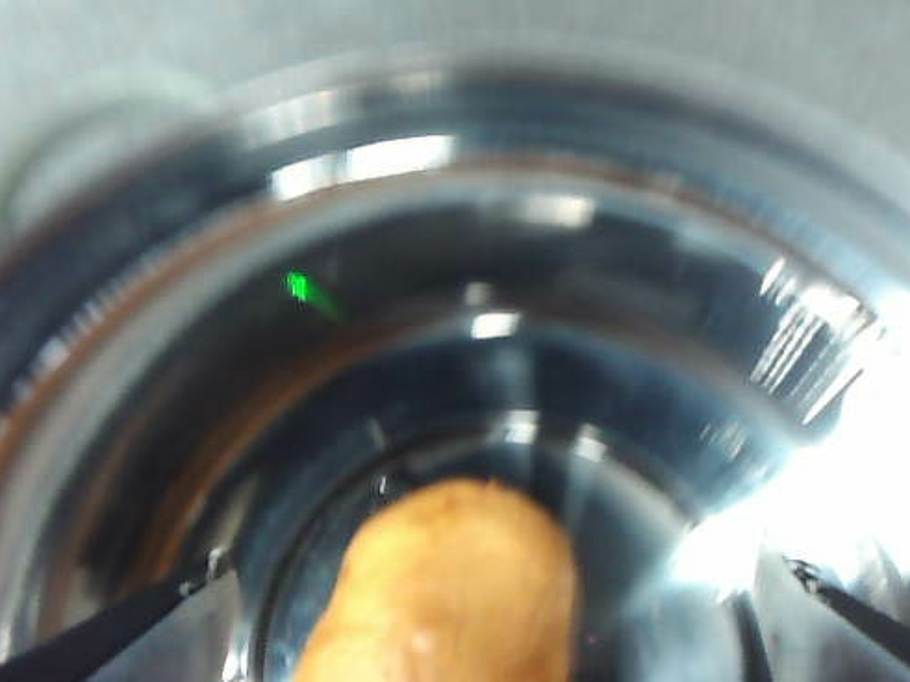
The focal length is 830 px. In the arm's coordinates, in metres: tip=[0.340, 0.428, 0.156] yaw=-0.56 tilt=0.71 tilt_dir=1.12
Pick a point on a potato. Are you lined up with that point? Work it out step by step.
Potato: pixel (434, 666)
Spot straight below the gripper: (512, 597)
Gap right in the image ~ -0.015 m
Gap up in the image ~ -0.013 m
Image right, in the arm's axes = (cos(yaw), sin(yaw)) = (cos(-0.56), sin(-0.56)) = (0.847, -0.531)
Image up, in the arm's axes = (-sin(yaw), cos(yaw)) = (0.531, 0.847)
Move = gap right * image right + gap up * image up = -0.015 * (0.847, -0.531) + (-0.013) * (0.531, 0.847) = (-0.020, -0.003) m
Goal = tip + move = (0.340, 0.428) + (-0.020, -0.003) = (0.320, 0.425) m
Distance to move = sqrt((-0.020)**2 + (-0.003)**2) = 0.02022 m
Lined up (within 0.02 m)? 0.02022 >= 0.02, so no
